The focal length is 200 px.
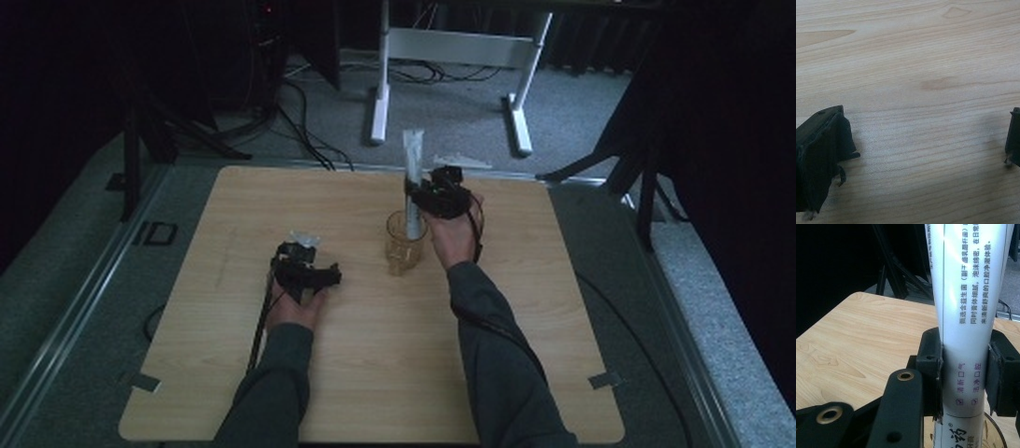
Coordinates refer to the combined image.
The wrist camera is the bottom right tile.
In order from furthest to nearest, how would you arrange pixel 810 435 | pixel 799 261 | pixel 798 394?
pixel 799 261, pixel 798 394, pixel 810 435

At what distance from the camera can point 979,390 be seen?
0.087 meters

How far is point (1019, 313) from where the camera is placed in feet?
3.671

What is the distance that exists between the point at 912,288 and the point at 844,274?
50.0 centimetres

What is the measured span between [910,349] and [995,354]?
285mm

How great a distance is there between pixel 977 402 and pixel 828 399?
0.308m

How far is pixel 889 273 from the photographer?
4.815 feet

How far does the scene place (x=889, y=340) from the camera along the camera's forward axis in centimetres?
39.5

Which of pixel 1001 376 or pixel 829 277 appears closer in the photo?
pixel 1001 376

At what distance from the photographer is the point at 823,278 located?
3.979 feet

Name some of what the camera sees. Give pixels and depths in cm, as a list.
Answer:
- white tube (965, 317): 7.7 cm

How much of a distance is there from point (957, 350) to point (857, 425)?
0.045m

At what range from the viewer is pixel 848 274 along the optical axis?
133.6cm

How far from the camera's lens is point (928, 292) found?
1.455 m

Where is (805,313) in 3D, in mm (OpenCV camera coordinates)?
(-532, -122, 1172)

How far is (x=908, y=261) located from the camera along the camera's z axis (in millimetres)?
1444

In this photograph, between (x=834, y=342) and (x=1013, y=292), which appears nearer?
(x=834, y=342)

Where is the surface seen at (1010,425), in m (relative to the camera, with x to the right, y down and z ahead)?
(0.120, 0.105, 0.222)
